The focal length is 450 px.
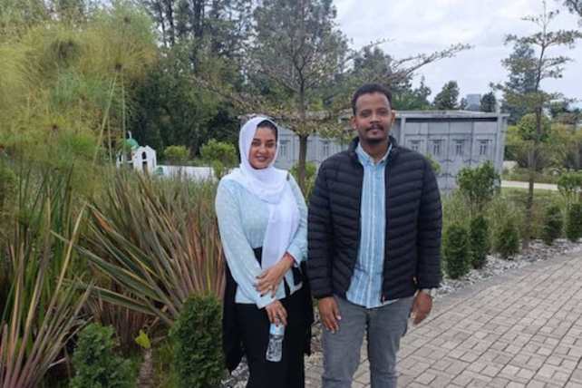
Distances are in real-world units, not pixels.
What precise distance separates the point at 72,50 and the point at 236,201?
2.27 metres

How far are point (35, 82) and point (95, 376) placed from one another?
218 centimetres

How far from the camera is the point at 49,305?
2.50 metres

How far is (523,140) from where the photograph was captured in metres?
8.92

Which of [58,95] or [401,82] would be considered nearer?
[58,95]

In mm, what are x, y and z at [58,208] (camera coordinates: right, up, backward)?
(-1467, -94, -2863)

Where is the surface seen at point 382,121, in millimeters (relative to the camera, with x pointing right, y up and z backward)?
(406, 325, -2021)

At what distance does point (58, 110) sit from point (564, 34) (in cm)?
682

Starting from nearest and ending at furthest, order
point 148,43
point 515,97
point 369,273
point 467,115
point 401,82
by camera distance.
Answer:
point 369,273 < point 148,43 < point 401,82 < point 515,97 < point 467,115

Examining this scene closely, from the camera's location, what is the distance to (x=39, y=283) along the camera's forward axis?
2.42 m

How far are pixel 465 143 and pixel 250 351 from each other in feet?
45.1

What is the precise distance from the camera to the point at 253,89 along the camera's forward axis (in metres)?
10.6

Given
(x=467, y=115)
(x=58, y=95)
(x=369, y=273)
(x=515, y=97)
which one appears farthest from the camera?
(x=467, y=115)

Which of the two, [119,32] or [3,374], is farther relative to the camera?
[119,32]

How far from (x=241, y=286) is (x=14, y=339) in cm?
125

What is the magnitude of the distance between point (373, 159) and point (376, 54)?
3980 millimetres

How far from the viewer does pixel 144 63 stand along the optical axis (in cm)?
405

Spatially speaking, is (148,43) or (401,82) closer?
(148,43)

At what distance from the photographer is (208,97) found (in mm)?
18406

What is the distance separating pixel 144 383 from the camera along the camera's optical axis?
2.92 meters

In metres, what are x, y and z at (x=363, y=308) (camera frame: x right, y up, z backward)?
(0.34, -0.55, -2.16)

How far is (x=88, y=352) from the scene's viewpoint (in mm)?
2068

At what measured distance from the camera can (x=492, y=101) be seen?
106 feet
